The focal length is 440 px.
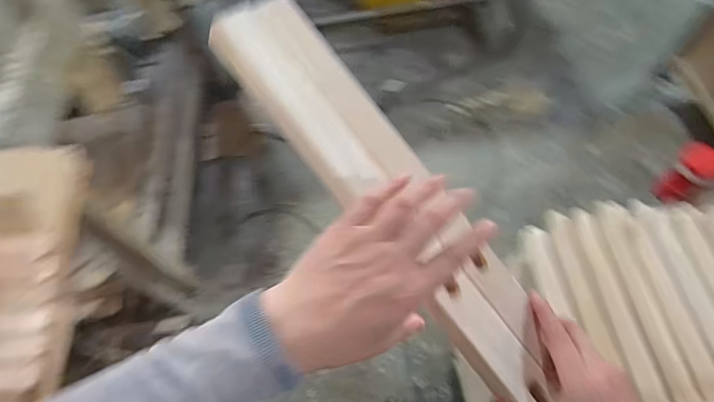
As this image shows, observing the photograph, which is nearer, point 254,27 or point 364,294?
point 364,294

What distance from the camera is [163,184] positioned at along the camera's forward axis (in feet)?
4.28

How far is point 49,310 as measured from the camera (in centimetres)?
57.6

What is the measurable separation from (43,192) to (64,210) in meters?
0.04

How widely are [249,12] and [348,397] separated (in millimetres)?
1141

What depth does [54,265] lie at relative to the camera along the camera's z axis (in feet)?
2.07

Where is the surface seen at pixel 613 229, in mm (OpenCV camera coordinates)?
(409, 45, 676)

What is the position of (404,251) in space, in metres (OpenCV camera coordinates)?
(0.029, 0.030, 0.262)

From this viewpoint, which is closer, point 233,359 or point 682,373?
point 233,359

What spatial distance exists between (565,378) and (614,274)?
0.40m

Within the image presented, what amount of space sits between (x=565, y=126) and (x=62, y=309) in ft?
4.74

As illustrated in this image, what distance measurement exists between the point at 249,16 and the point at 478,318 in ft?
0.96

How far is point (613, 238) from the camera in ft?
2.19

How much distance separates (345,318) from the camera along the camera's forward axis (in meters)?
0.25

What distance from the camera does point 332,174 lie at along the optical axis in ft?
1.13

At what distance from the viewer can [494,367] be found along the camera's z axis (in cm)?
32.3

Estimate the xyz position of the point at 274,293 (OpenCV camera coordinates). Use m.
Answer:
(-0.046, 0.052, 0.249)

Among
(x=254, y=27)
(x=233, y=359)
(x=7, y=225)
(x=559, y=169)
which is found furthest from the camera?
(x=559, y=169)

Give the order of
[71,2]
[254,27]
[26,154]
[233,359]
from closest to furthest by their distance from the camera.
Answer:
1. [233,359]
2. [254,27]
3. [26,154]
4. [71,2]

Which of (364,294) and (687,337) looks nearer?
(364,294)

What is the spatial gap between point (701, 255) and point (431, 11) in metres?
1.39

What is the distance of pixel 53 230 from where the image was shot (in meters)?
0.67

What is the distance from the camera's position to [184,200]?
1.44 metres
